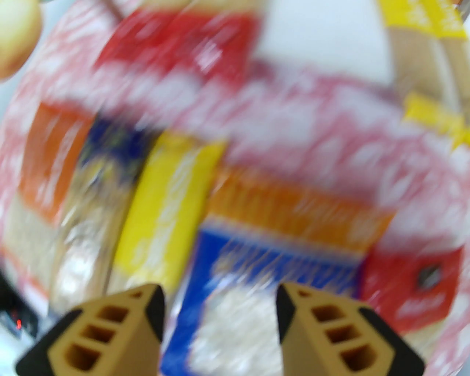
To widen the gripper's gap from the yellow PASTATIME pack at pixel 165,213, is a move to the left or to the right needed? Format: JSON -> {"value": "right"}
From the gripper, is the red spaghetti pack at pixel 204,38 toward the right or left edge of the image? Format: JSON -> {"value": "left"}
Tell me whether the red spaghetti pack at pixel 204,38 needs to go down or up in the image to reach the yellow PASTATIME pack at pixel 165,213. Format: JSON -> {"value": "down"}
